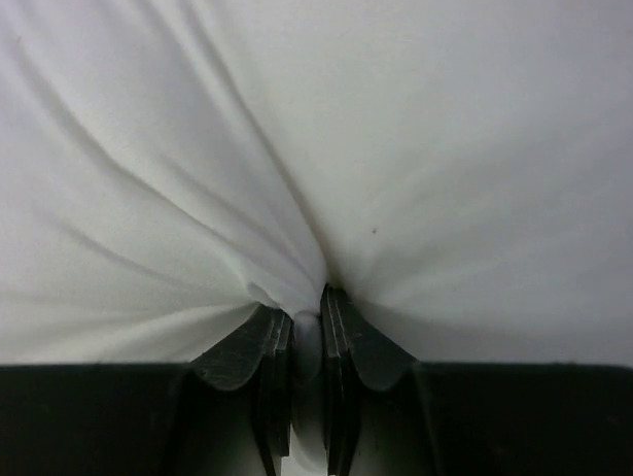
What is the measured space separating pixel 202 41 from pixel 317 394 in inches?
4.56

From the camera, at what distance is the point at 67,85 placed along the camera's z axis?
5.57 inches

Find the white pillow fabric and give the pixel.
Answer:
(313,148)

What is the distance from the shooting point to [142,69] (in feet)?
0.45

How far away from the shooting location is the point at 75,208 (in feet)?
0.49

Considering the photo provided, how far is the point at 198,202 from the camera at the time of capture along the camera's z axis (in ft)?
0.46

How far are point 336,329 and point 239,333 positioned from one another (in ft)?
0.08

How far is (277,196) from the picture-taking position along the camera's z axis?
0.466ft

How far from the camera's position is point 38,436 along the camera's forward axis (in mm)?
29

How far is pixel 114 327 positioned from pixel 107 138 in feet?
0.24

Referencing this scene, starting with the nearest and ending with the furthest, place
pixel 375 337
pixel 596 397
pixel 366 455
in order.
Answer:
1. pixel 596 397
2. pixel 366 455
3. pixel 375 337

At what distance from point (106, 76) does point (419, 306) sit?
13.7 cm

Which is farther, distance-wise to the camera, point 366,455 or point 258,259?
point 258,259

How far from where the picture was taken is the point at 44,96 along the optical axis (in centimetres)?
14.4

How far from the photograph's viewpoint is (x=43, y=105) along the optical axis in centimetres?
14.5

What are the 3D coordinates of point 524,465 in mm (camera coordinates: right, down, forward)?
(15, 16, 29)

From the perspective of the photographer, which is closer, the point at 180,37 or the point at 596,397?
the point at 596,397

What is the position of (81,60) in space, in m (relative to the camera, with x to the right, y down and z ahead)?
(-0.082, -0.062, 0.139)
